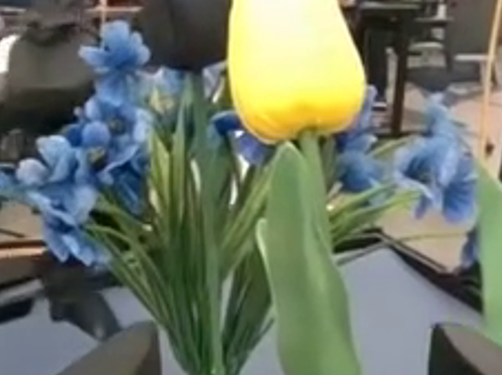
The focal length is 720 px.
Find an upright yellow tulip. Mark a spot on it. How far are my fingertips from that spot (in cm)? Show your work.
Where the fingertips would meet: pixel (304, 355), depth ≈ 10.9 cm
Upright yellow tulip: pixel (294, 43), depth ≈ 18.5 cm
Ahead = object depth − fingertip depth = 18.5 − 10.9 = 7.6 cm
Right of the fingertips ≈ 0.5 cm
Down from the fingertips ≈ -6.7 cm
Straight-line distance = √(ahead² + right² + down²) = √(7.6² + 0.5² + (-6.7)²) = 10.1 cm
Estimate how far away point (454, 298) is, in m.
0.777
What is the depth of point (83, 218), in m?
0.300
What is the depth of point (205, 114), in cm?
31.7
